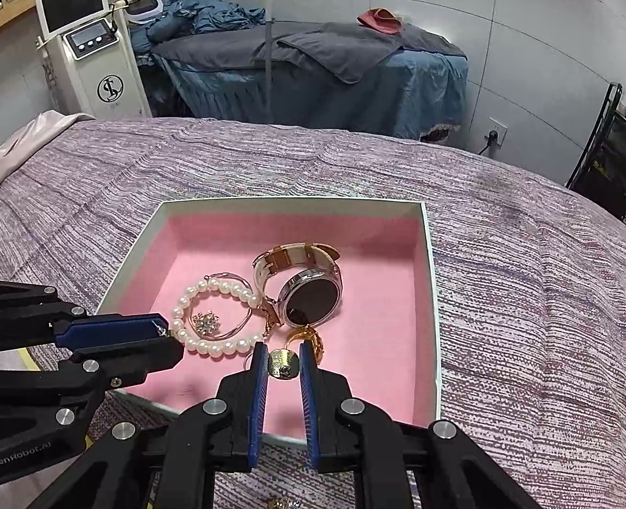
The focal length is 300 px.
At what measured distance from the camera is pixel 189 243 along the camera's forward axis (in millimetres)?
244

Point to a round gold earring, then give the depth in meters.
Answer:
(283,365), 0.117 meters

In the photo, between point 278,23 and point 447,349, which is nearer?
point 447,349

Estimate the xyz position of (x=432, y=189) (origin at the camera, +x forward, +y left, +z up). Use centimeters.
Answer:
(26.8, -11.6, 6.3)

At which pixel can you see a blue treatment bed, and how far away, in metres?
(424, 90), 0.693 metres

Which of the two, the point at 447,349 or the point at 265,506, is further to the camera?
the point at 447,349

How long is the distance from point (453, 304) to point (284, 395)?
12.7 cm

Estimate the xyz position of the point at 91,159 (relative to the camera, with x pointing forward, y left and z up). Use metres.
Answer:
(0.374, 0.357, 0.164)

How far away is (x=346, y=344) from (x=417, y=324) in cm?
4.7

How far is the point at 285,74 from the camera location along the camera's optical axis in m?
0.699

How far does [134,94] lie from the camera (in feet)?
3.646

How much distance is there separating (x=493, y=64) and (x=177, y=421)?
4.352 ft

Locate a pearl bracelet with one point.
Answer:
[213, 345]

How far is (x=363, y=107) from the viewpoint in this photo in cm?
71.5

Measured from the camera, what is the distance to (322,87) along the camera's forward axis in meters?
0.693

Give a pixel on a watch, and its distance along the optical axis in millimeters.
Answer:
(310, 296), 174 millimeters

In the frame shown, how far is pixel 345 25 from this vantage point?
0.656m

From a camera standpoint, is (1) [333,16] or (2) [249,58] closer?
(2) [249,58]

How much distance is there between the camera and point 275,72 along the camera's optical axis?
70.8 cm

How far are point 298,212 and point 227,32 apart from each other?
4.903 feet

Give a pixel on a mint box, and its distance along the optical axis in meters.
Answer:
(286, 201), 0.204 meters

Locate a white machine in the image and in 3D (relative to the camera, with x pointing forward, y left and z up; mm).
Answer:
(95,56), at (839, 917, 904)

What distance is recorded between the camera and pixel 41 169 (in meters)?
0.379
